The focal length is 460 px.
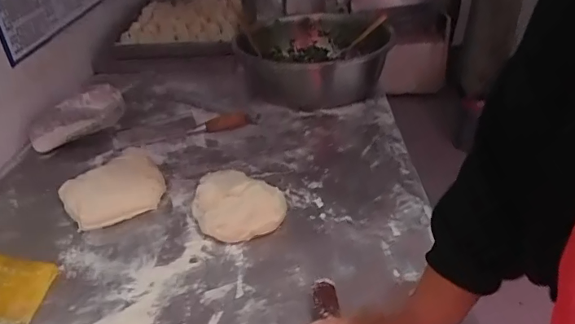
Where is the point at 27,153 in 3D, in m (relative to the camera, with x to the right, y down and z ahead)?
(-0.530, -0.017, 0.938)

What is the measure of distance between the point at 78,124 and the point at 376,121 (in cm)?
65.4

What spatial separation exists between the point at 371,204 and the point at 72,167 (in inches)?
22.74

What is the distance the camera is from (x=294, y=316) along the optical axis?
582 mm

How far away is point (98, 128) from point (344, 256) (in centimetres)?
60.9

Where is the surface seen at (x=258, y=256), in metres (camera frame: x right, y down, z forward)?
(-0.043, 0.141, 0.682)

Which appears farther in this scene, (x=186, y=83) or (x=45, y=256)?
(x=186, y=83)

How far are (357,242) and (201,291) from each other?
244 millimetres

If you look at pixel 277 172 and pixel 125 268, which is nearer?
pixel 125 268

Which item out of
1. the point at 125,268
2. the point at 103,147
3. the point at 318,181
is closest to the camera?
the point at 125,268

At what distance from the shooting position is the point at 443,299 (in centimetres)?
48.4

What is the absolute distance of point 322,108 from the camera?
1.049 meters

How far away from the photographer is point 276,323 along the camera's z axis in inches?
22.62

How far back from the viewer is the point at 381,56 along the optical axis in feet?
3.556

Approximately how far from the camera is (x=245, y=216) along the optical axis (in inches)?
27.89

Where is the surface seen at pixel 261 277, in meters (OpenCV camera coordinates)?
(-0.036, 0.162, 0.648)

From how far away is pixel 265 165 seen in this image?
89.2cm

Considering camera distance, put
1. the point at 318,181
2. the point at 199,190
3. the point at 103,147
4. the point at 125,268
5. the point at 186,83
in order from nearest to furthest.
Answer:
the point at 125,268
the point at 199,190
the point at 318,181
the point at 103,147
the point at 186,83

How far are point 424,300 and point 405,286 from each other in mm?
123

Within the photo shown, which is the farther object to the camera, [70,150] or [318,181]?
[70,150]

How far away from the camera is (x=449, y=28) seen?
8.507 ft

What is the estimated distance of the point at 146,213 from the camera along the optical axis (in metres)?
0.762

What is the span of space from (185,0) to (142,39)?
0.996 ft
